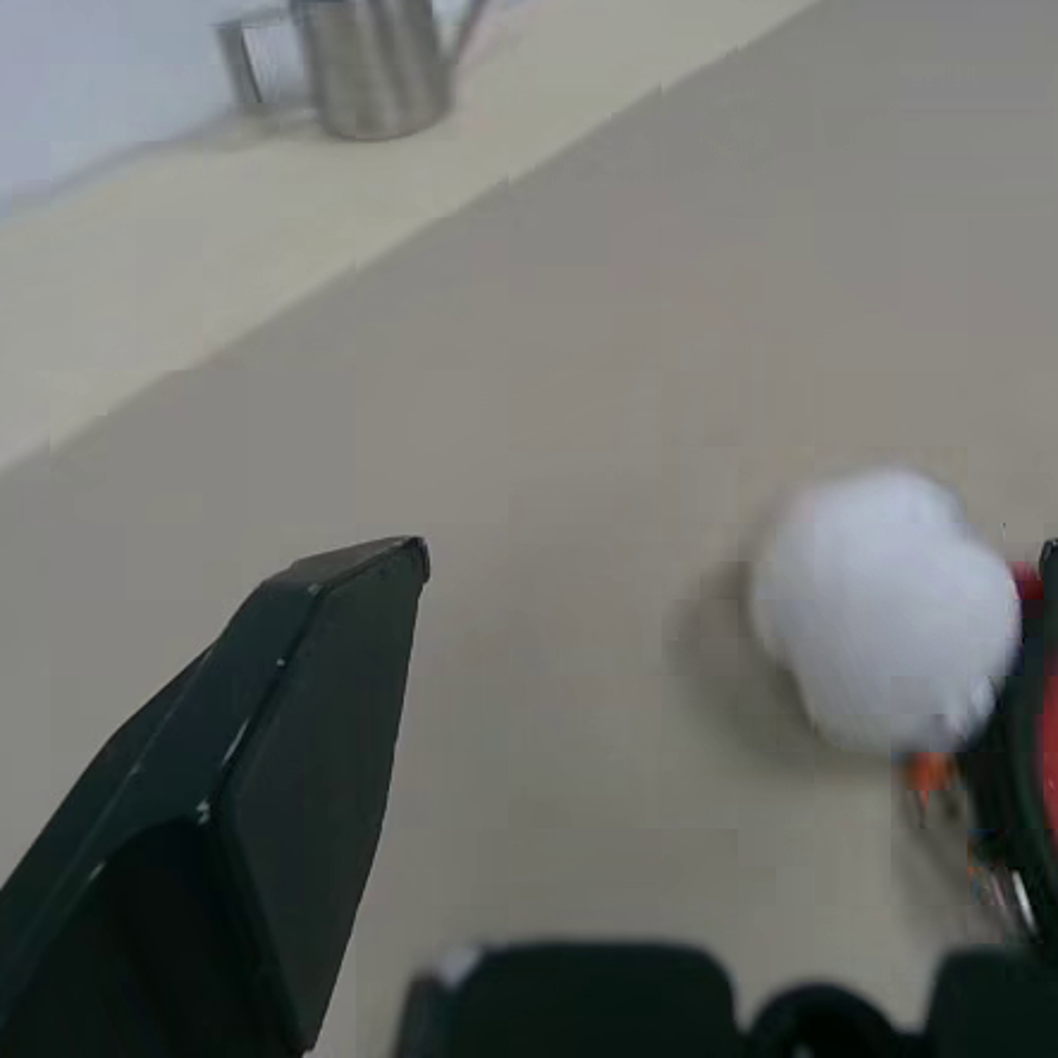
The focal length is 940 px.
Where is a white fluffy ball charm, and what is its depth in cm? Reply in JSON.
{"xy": [882, 603], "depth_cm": 21.6}
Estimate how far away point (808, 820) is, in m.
0.200
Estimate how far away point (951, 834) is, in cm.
19.7
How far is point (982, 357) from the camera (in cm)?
31.8
